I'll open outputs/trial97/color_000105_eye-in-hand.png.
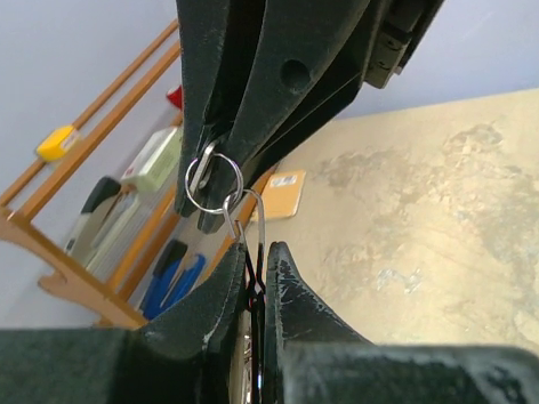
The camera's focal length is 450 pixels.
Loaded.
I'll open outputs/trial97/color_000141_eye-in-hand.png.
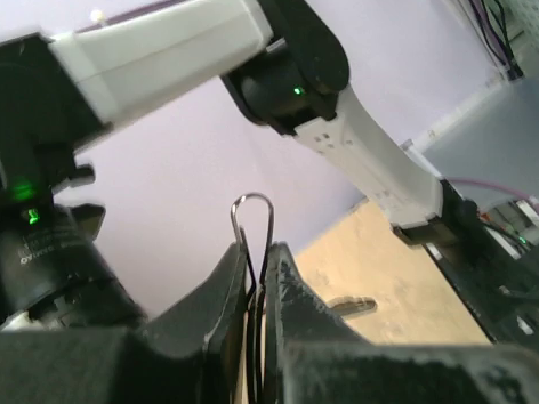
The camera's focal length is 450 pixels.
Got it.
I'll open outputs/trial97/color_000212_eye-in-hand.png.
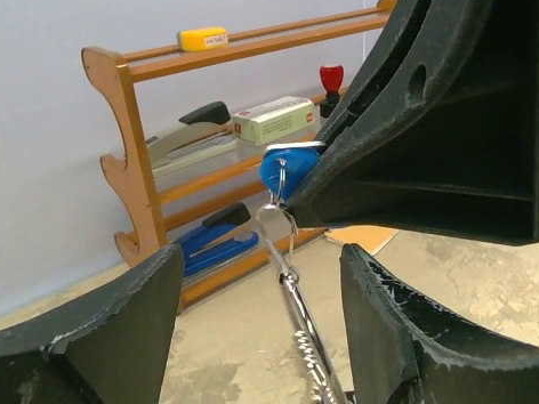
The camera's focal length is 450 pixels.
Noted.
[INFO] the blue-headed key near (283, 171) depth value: 14.2 cm
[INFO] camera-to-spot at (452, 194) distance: 13.6 cm
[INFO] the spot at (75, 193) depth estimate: 61.6 cm
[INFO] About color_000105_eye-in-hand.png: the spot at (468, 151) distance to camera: 62.5 cm
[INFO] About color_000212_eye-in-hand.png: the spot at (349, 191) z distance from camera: 13.8 cm
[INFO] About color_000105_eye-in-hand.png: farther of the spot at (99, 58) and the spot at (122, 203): the spot at (99, 58)
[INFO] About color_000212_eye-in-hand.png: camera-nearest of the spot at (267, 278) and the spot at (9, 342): the spot at (9, 342)
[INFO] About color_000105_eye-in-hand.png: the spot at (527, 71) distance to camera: 66.9 cm
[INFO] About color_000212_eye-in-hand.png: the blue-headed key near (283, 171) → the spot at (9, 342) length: 9.0 cm
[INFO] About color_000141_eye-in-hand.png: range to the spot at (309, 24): 36.6 cm
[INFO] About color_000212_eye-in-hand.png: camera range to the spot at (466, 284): 54.1 cm
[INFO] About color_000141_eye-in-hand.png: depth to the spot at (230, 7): 32.7 cm
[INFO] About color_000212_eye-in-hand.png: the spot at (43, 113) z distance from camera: 56.0 cm
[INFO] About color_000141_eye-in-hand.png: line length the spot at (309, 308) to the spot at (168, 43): 23.9 cm
